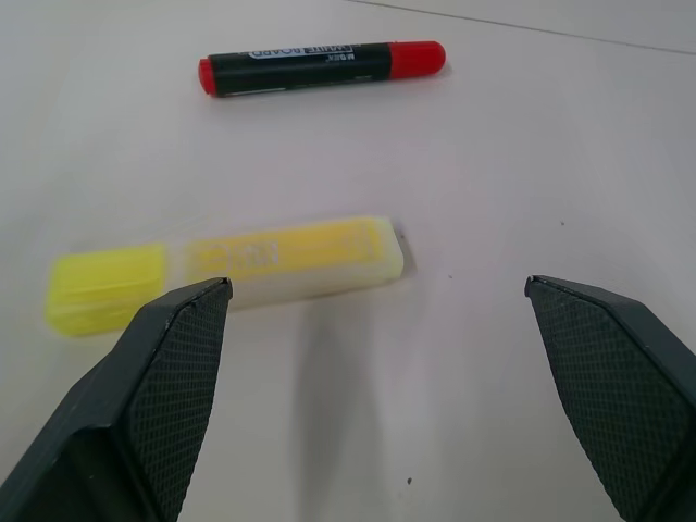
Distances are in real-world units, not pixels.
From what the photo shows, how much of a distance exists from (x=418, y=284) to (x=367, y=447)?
2.19 inches

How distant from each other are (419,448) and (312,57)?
0.171m

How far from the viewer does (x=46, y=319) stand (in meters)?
0.125

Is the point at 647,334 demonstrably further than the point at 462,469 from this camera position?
No

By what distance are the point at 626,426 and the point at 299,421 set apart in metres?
0.080

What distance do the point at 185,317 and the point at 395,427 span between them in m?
0.073

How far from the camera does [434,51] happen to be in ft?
0.705

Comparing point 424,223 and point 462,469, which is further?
point 424,223

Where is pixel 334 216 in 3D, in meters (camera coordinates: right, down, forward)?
(-0.003, -0.017, 0.163)

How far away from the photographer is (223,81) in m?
0.193

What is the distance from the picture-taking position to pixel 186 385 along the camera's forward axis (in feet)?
0.238

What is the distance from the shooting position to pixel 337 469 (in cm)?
11.5

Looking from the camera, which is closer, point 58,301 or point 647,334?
point 647,334

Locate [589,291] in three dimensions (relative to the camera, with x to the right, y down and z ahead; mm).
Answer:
(47, 6, 81)

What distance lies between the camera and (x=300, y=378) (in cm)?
12.8

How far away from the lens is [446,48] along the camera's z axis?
235 millimetres

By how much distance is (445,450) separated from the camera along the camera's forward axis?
117 mm
